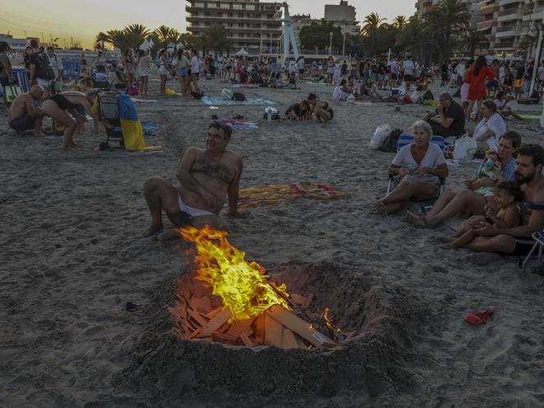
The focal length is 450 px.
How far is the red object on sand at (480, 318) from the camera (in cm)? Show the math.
Edges: (463, 319), (493, 313)
Physical size: about 24.6 cm
Size in pixels = sqrt((493 - 463)^2 + (319 - 313)^2) = 31 px
Depth = focal length * physical size / size in pixels = 450 * 24.6 / 31 = 357.1 cm
